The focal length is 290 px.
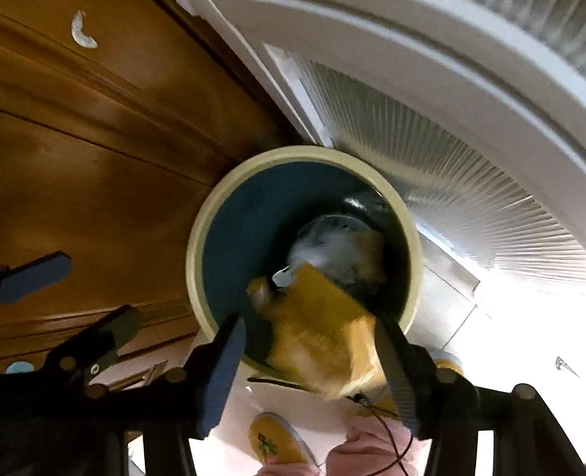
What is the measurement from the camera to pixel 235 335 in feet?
0.349

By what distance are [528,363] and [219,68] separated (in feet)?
2.106

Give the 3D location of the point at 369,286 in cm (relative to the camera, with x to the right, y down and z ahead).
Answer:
(10.6, 6.7, 38.8)

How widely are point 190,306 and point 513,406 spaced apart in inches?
17.27

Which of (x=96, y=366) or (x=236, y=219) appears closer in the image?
(x=96, y=366)

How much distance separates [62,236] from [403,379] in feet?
0.783

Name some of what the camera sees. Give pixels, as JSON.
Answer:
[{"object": "crumpled yellow-brown paper wrapper", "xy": [323, 339]}, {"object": "brown wooden cabinet", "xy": [49, 155]}]

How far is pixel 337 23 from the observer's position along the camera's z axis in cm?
7.3

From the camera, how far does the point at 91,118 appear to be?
5.58 inches

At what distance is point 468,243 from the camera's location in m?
0.252

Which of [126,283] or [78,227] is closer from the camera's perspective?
[78,227]

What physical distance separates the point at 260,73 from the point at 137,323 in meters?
0.161

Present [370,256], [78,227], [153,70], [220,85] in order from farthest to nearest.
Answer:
[370,256], [220,85], [78,227], [153,70]

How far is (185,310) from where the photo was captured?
41.9 centimetres

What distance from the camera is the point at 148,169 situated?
8.45 inches

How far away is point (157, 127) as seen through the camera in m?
0.194

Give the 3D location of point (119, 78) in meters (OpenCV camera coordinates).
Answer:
(-0.112, -0.102, 0.140)

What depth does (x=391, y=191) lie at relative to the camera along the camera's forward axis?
24.1cm
